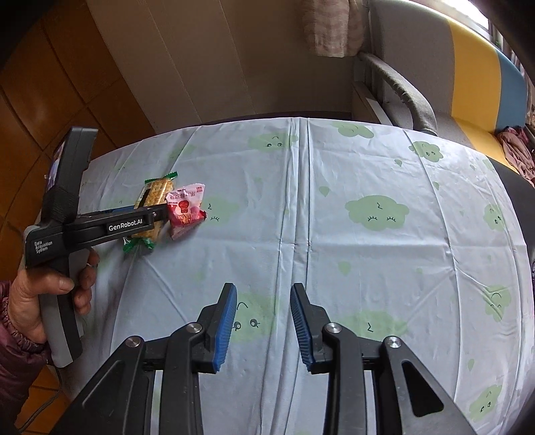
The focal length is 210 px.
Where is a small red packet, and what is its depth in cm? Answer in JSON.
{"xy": [184, 201], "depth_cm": 20.2}
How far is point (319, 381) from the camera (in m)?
0.125
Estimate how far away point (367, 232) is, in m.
0.178
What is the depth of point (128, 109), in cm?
99.0
